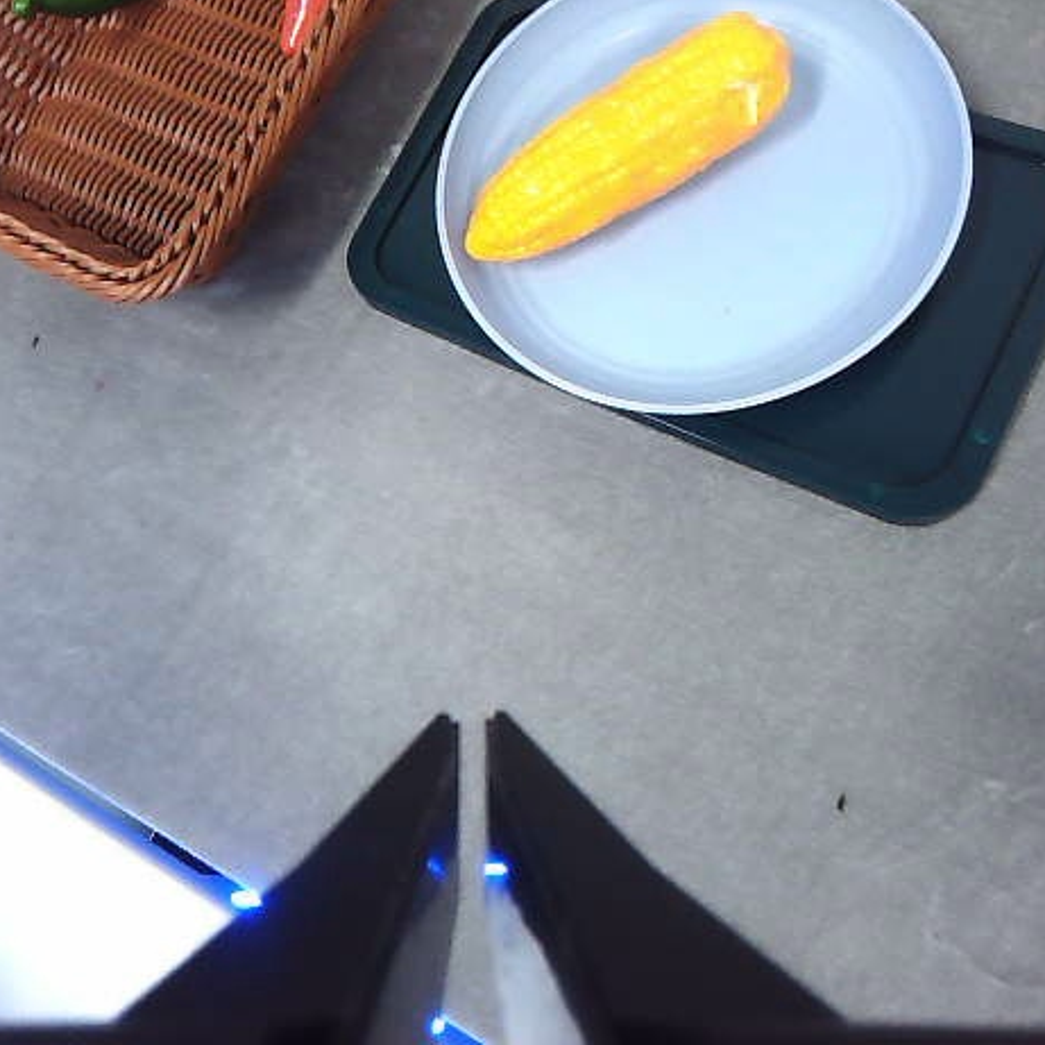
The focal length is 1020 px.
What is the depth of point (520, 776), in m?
0.101
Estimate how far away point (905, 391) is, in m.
0.375
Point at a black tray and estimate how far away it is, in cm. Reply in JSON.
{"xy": [894, 438], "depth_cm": 37.1}
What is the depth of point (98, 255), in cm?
41.3
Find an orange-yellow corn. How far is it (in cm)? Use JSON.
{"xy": [703, 94], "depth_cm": 37.5}
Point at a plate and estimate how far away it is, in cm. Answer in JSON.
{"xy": [744, 286], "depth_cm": 39.8}
